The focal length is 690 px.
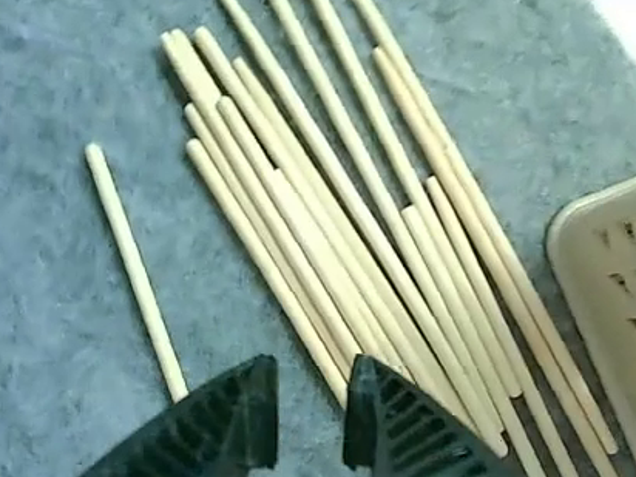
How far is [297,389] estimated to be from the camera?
23.9cm

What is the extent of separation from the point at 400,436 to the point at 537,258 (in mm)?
169

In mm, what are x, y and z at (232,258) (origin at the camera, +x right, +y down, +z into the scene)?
(-30, 7, 242)

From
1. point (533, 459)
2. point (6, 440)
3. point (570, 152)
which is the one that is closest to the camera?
point (6, 440)

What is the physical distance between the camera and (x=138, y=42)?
25.0 cm

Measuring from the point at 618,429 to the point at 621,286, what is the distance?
0.062 metres

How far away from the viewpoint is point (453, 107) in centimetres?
26.3

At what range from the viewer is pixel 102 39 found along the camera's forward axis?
9.77 inches

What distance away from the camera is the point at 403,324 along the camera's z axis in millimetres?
244

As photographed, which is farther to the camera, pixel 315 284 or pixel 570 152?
pixel 570 152

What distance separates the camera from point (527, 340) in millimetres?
251

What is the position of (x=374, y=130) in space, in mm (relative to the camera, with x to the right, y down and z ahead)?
(21, -40, 257)

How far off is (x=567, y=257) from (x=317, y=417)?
10.7 cm

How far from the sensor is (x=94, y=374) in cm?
22.9

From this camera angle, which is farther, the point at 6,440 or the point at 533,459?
the point at 533,459

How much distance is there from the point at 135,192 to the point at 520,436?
0.523 ft

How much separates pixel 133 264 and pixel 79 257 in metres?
0.019

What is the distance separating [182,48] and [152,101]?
21 mm

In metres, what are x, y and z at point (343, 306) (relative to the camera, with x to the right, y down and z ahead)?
(0.009, 0.023, 0.239)

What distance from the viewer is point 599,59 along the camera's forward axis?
0.274 metres

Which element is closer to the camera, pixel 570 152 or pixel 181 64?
pixel 181 64

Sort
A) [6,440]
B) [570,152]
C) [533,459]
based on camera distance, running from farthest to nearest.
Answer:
[570,152], [533,459], [6,440]

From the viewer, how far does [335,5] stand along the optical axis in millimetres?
262
